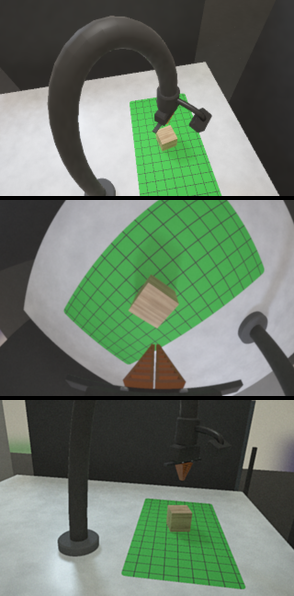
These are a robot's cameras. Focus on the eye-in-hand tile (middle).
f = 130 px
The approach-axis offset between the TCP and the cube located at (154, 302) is 0.082 m.
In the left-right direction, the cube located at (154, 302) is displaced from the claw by 0.003 m to the left.
